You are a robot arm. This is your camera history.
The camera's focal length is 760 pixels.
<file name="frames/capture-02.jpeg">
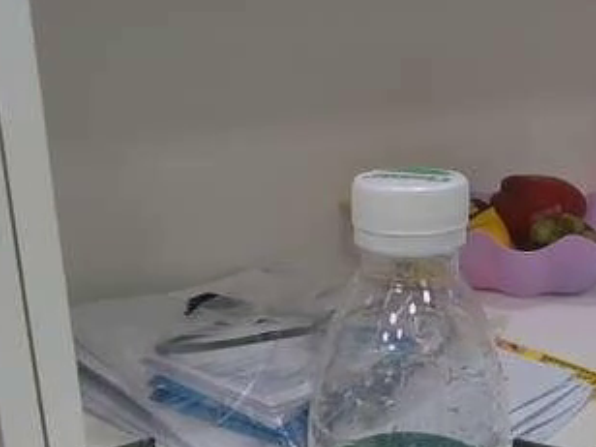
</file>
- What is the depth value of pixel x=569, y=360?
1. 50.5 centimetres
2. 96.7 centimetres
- 1. 50.5 centimetres
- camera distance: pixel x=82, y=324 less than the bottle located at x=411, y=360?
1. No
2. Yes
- 1. No
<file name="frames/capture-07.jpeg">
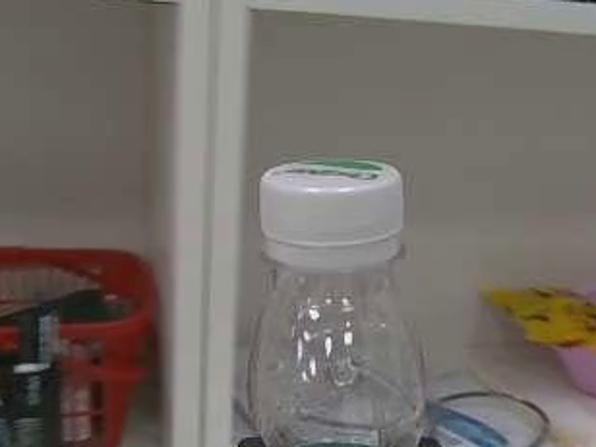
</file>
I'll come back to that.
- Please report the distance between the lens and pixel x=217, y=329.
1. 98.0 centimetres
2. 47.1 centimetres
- 2. 47.1 centimetres
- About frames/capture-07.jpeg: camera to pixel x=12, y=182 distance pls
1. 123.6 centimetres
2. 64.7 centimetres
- 2. 64.7 centimetres
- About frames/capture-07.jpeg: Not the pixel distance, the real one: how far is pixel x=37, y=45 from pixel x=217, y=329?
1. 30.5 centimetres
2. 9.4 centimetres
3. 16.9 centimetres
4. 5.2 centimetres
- 1. 30.5 centimetres
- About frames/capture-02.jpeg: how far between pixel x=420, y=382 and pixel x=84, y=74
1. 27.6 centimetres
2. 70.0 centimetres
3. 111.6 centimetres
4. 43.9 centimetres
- 4. 43.9 centimetres
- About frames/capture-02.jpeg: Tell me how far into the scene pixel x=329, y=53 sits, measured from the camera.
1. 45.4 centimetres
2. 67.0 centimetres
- 2. 67.0 centimetres
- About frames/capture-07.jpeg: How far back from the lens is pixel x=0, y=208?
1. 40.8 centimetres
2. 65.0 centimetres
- 2. 65.0 centimetres
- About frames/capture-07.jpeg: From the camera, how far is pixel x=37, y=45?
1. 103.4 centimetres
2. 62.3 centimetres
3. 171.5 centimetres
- 2. 62.3 centimetres
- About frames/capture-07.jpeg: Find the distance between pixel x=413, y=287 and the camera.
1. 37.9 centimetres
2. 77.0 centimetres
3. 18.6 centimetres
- 2. 77.0 centimetres
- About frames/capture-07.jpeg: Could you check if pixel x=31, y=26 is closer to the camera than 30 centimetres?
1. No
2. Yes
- 1. No
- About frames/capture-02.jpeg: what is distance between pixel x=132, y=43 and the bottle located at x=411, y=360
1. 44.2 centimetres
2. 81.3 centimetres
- 1. 44.2 centimetres
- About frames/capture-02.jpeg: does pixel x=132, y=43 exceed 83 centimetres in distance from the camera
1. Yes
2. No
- 2. No
